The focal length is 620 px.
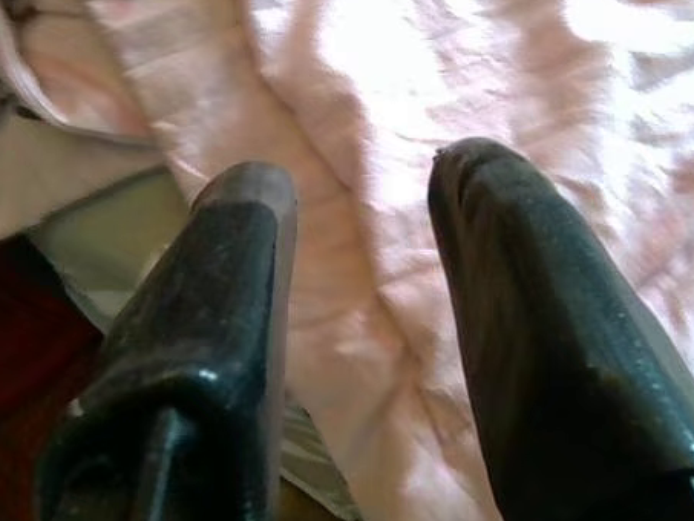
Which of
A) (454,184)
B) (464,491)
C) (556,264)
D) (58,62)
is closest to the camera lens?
(556,264)

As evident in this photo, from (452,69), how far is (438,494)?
0.500 feet

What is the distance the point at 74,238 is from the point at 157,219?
4.8 cm

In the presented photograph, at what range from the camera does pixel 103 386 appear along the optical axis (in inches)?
2.55

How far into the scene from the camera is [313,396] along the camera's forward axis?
0.22 metres

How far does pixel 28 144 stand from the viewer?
254 millimetres

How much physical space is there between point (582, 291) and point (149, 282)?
0.149 ft

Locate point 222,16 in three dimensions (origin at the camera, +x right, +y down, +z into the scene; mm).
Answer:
(-46, -91, 228)

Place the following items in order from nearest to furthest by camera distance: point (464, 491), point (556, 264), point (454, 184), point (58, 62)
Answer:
1. point (556, 264)
2. point (454, 184)
3. point (464, 491)
4. point (58, 62)

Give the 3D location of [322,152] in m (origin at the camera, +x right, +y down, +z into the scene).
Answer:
(-0.009, -0.038, 0.218)

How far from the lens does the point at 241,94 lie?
228mm

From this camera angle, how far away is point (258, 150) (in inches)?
8.95

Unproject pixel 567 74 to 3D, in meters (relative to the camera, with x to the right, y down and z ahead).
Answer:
(0.081, -0.069, 0.226)

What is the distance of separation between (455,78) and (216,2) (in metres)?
0.09

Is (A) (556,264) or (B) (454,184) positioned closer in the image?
(A) (556,264)

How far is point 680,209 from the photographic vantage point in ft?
0.69

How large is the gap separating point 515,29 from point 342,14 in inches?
2.68

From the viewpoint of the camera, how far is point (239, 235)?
0.07 metres

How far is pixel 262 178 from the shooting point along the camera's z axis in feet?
0.29

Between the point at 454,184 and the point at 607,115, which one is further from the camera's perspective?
the point at 607,115

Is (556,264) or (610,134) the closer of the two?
(556,264)

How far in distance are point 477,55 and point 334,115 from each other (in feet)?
0.21

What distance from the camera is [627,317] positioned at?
61mm
